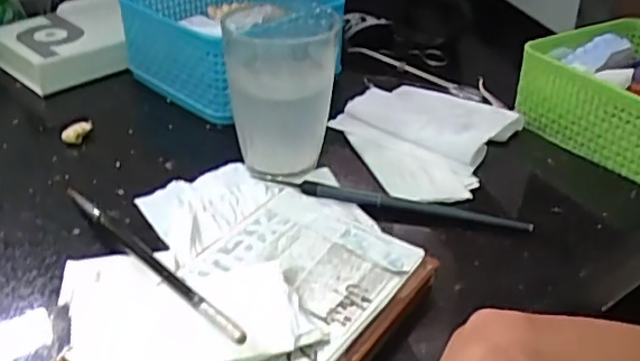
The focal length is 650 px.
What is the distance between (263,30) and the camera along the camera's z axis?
1.313 feet

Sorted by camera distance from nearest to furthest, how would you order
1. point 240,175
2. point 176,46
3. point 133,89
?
point 240,175 < point 176,46 < point 133,89

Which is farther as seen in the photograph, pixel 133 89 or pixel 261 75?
pixel 133 89

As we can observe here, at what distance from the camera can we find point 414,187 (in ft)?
1.262

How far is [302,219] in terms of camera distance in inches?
12.91

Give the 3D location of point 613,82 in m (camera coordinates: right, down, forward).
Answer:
(0.190, -0.064, 0.425)

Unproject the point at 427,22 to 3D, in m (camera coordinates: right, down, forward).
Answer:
(0.105, -0.153, 0.633)

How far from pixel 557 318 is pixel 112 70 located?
0.400m

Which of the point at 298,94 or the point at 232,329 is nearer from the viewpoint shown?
the point at 232,329

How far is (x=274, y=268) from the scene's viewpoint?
0.288 meters

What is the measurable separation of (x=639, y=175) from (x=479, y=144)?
0.342ft

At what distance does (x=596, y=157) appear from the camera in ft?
1.459

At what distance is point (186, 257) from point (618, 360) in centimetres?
20.3

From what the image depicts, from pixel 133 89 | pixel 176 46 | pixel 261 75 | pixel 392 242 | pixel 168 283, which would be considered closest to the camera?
pixel 168 283

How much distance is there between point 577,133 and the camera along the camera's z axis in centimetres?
45.3

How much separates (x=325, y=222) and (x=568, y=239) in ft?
0.444

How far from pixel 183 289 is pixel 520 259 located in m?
0.181

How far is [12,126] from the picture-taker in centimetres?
44.8

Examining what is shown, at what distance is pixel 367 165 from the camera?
41.1 cm

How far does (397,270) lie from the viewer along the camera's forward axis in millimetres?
300

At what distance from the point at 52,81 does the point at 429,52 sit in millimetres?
335

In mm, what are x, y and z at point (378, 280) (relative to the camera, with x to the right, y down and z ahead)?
(26, 45, 295)

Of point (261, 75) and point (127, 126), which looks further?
point (127, 126)
